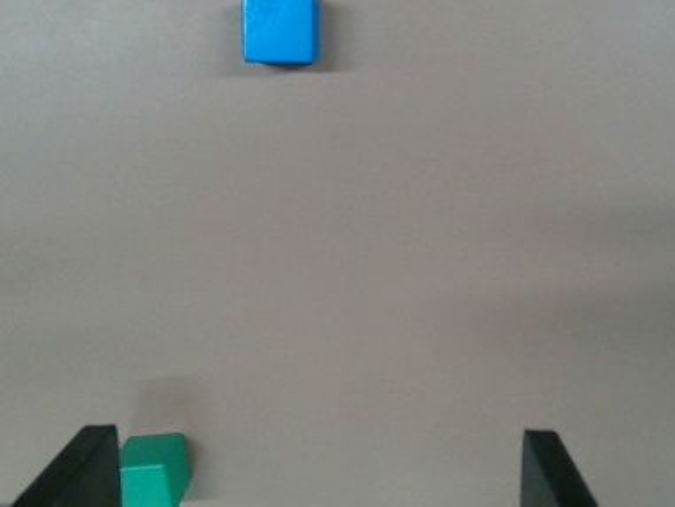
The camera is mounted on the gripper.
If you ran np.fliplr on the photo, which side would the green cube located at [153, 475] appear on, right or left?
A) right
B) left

A)

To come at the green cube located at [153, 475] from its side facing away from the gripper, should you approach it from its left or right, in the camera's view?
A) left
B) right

A)

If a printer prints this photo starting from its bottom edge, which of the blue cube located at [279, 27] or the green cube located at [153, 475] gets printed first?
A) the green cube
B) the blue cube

A)

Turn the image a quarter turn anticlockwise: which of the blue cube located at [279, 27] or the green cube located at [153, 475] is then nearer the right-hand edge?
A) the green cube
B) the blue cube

A)

